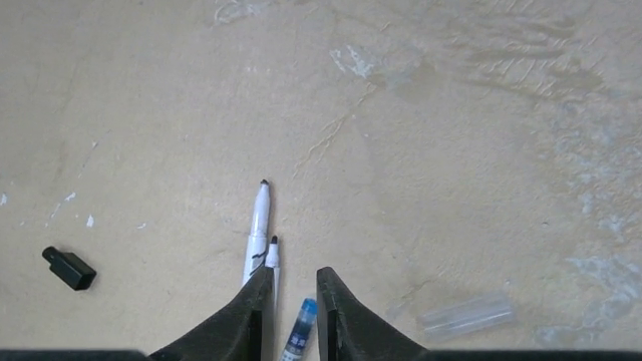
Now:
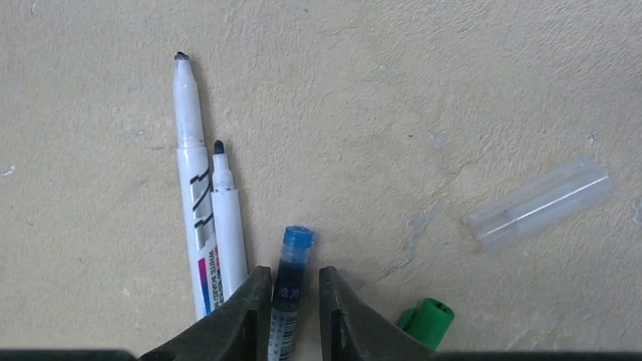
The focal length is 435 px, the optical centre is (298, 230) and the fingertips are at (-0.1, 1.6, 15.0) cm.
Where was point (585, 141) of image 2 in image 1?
[503, 283]
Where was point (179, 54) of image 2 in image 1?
[263, 180]
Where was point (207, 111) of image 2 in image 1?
[272, 217]
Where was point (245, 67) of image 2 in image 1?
[301, 195]
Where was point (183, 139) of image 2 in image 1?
[254, 230]
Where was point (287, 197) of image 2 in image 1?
[309, 279]
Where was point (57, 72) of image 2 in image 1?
[188, 175]
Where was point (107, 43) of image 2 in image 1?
[223, 164]
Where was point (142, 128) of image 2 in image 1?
[230, 218]
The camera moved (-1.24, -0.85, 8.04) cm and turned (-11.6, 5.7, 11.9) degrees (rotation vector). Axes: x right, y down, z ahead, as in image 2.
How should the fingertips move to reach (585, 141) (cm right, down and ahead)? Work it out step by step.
Same point in image 1: (503, 283)
Lens distortion: small
Without the rotation = (503, 283) rotated by (11.6, -5.7, -11.9) degrees = (451, 157)
Shift in x = 451 - 585 = -134 px
Pixels from centre = 451 - 298 = 153 px
Depth = (focal length * move right - pixels from centre * move ahead) / shift = (435 * (-1.24) - 153 * 8.04) / (-134) = (-539.4 - 1230.12) / (-134) = -1769.52 / (-134) = 13.2 cm
Right of the camera = (x - centre x) * depth / focal length = (585 - 298) * 13.2 / 435 = 8.7 cm
Down from the camera = (y - centre y) * depth / focal length = (141 - 230) * 13.2 / 435 = -2.7 cm
Offset = (right, down, depth) - fingertips = (8.7, -2.7, 13.2) - (-0.1, 1.6, 15.0) = (8.8, -4.3, -1.8) cm
If I closed now, would that point be between the fingertips? no
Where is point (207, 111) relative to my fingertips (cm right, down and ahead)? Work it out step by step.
Same point in image 1: (272, 217)
Lens distortion: small
Without the rotation = (272, 217) rotated by (11.6, -5.7, -11.9) degrees = (216, 138)
Shift in y = 138 - 111 = 27 px
Pixels from centre = 138 - 230 = -92 px
Depth = (focal length * move down - pixels from centre * move ahead) / shift = (435 * (-0.85) - (-92) * 8.04) / 27 = (-369.75 - (-739.68)) / 27 = 369.93 / 27 = 13.7 cm
Right of the camera = (x - centre x) * depth / focal length = (207 - 298) * 13.7 / 435 = -2.9 cm
Down from the camera = (y - centre y) * depth / focal length = (111 - 230) * 13.7 / 435 = -3.7 cm
Offset = (right, down, depth) - fingertips = (-2.9, -3.7, 13.7) - (-0.1, 1.6, 15.0) = (-2.8, -5.3, -1.3) cm
If I closed now, would that point be between the fingertips? no
